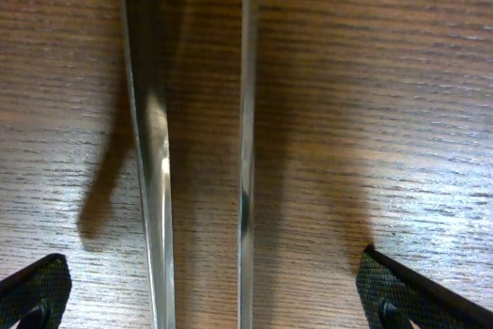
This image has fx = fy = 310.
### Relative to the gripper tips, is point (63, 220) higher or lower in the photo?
higher

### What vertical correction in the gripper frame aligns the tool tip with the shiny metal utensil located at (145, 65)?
6.0 centimetres up

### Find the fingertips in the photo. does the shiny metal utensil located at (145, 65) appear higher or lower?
higher

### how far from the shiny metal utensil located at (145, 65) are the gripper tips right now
about 6.3 centimetres

